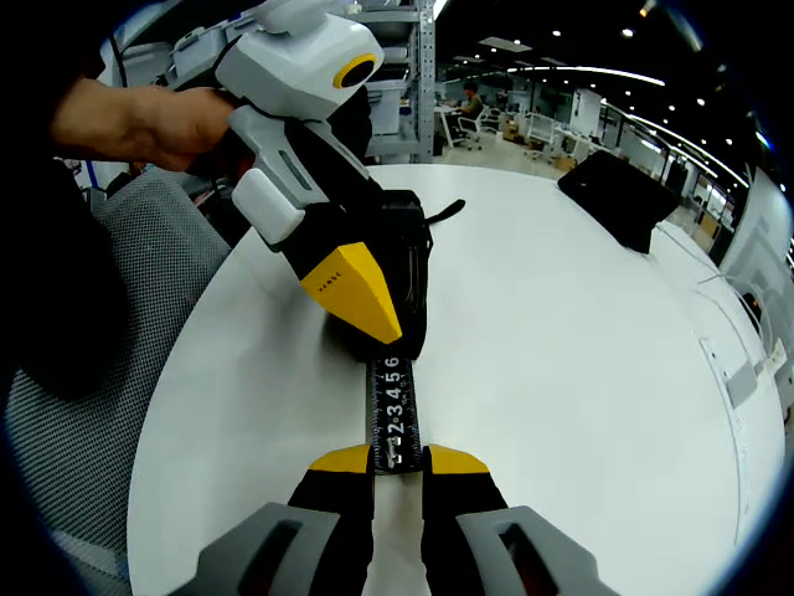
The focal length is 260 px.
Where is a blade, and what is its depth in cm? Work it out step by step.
Location: (393, 402)
Endpoints: (374, 417), (416, 413)
Size in the image = sqrt((416 - 374)^2 + (417 - 413)^2) = 42 px
Physical size ≈ 2.1 cm
Distance = focal length * physical size / size in the image = 260 * 2.1 / 42 = 13.0 cm
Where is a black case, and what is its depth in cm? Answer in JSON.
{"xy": [408, 248], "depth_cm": 13.5}
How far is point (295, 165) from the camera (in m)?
0.11
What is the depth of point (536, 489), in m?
0.11
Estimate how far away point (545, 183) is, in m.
0.43
